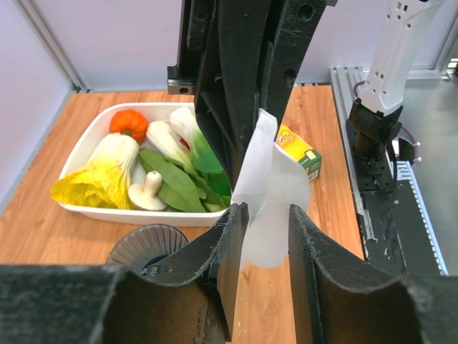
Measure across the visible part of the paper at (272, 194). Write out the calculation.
Actual size ≈ 3.7 cm
Edges: (236, 183), (307, 206)
Size in the image = √((307 - 236)² + (206 - 183)²) = 75 px
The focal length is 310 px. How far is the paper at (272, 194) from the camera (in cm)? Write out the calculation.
Depth = focal length · actual size / size in the image = 310 · 3.7 / 75 = 15.3 cm
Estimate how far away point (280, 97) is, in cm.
16.9
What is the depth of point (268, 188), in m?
0.15
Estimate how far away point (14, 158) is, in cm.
68.4
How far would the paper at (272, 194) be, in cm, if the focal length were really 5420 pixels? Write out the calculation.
Depth = focal length · actual size / size in the image = 5420 · 3.7 / 75 = 267.4 cm
